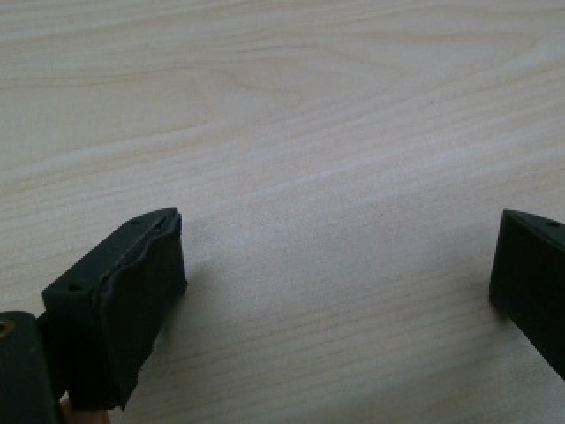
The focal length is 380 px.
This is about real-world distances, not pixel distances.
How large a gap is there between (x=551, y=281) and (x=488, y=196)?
0.150ft

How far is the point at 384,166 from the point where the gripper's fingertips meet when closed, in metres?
0.03

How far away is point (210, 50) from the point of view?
0.482 feet

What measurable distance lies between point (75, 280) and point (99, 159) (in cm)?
6.9

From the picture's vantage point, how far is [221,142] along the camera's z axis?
126mm

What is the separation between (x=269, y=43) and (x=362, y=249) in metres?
0.09

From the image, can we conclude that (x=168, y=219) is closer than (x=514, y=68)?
Yes

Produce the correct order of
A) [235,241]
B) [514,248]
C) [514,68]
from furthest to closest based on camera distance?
1. [514,68]
2. [235,241]
3. [514,248]

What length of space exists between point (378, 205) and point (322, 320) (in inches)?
1.47

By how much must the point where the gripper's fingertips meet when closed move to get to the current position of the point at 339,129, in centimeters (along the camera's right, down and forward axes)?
(0.2, -3.5, 1.3)

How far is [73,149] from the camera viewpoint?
128 millimetres

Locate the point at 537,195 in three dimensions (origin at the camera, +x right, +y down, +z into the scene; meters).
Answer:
(0.076, -0.005, 0.110)

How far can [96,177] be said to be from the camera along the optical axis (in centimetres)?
12.2

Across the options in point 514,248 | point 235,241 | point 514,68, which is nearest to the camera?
point 514,248

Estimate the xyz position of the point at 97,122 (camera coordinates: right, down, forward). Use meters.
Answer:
(-0.062, -0.030, 0.132)

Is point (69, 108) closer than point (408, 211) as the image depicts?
No

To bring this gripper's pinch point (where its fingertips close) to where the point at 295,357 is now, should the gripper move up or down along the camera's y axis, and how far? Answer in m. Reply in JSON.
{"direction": "down", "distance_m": 0.028}

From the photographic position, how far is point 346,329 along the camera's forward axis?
9.5cm

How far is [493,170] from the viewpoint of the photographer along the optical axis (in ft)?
0.38

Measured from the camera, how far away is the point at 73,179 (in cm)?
12.2

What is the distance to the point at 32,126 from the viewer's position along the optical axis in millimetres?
133

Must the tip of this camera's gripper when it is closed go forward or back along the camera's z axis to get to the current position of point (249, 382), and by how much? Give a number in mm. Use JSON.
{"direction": "back", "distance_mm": 22}

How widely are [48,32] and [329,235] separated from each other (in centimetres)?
14.0

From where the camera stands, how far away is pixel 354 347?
0.306 ft

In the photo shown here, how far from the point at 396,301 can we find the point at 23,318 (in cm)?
7.9

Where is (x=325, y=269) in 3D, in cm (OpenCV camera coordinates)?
(1.2, 1.5, 10.3)
